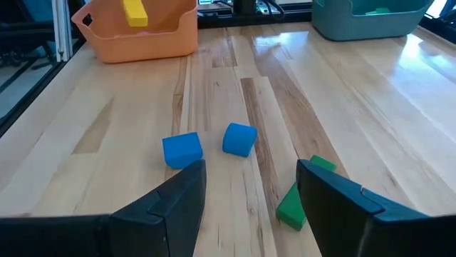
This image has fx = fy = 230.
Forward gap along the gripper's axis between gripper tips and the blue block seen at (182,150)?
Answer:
118 mm more.
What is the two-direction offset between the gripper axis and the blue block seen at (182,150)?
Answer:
It's 61 mm to the left and 48 mm down in the gripper's frame.
